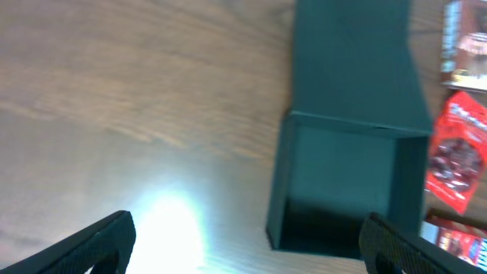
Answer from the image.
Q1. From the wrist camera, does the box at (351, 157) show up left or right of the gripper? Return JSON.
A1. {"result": "right"}

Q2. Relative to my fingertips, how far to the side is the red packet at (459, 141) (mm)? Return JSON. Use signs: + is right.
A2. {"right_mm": 336}

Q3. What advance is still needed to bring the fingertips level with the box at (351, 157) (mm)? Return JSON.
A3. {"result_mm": 280}

